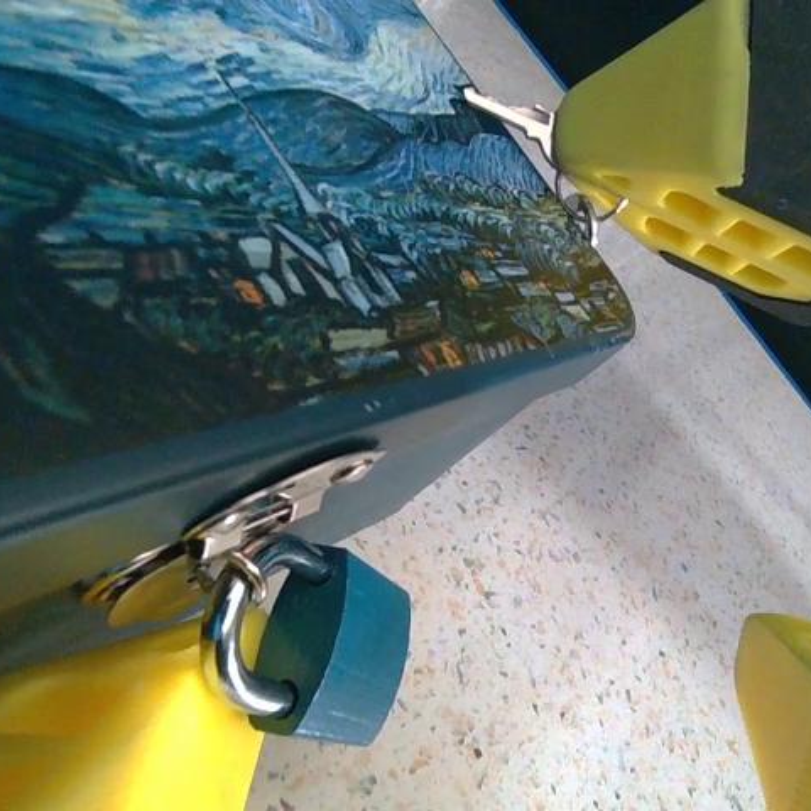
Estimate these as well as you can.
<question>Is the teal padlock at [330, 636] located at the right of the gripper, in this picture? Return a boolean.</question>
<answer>false</answer>
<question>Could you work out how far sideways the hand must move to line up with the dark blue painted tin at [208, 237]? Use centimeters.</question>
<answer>left 2.6 centimeters</answer>
